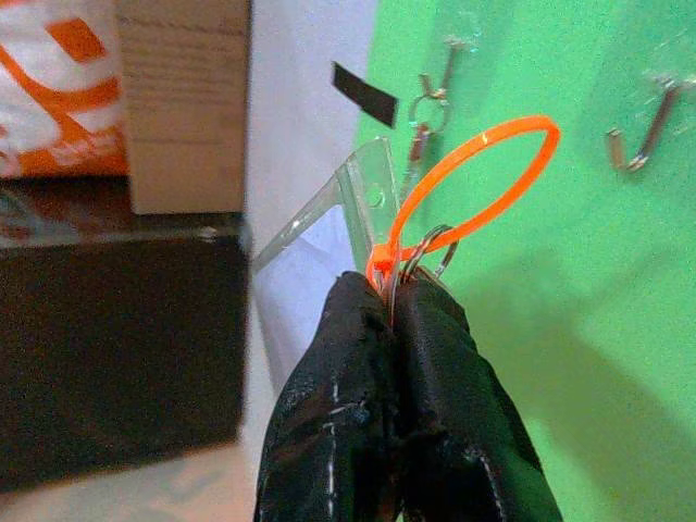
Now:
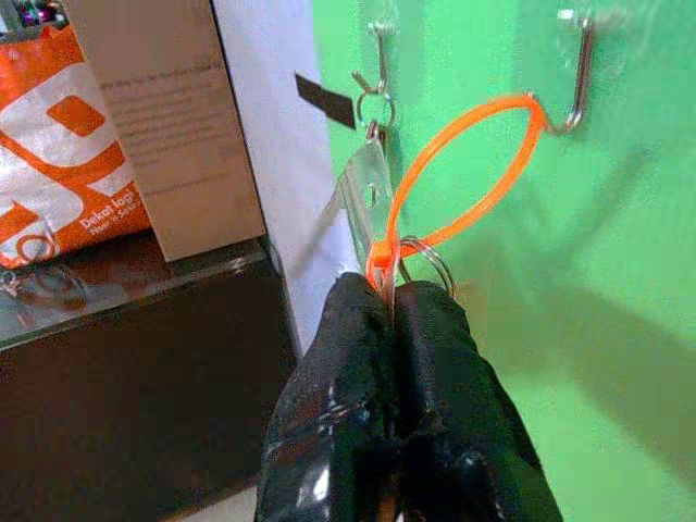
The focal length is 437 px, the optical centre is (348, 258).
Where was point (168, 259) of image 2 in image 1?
[137, 211]
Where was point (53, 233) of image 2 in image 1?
[19, 154]
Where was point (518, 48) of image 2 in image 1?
[595, 90]
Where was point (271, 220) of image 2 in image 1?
[254, 198]
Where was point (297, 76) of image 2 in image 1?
[335, 64]
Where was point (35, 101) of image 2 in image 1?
[37, 13]
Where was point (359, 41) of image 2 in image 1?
[425, 49]
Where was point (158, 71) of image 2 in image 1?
[180, 21]
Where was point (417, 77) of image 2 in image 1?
[478, 94]
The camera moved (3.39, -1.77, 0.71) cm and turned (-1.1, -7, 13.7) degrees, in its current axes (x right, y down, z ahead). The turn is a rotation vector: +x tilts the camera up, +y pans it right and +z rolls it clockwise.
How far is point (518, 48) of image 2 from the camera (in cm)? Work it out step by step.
Same point in image 1: (595, 90)
Lens distortion: small
Corrected for the turn = (595, 90) rotated by (1.1, 7, -13.7) degrees = (619, 2)
Disparity in x = 619 - 518 = 101 px
Pixels from centre = 619 - 348 = 271 px
Depth = (focal length × move right - pixels from centre × move ahead) / disparity = (437 × 3.39 - 271 × 0.71) / 101 = (1481.43 - 192.41) / 101 = 1289.02 / 101 = 12.8 cm
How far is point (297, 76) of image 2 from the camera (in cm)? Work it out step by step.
Same point in image 1: (335, 64)
Lens distortion: small
Corrected for the turn = (335, 64) rotated by (1.1, 7, -13.7) degrees = (341, 57)
Disparity in x = 341 - 297 = 44 px
Pixels from centre = 341 - 348 = -7 px
Depth = (focal length × move right - pixels from centre × move ahead) / disparity = (437 × 3.39 - (-7) × 0.71) / 44 = (1481.43 - (-4.97)) / 44 = 1486.4 / 44 = 33.8 cm
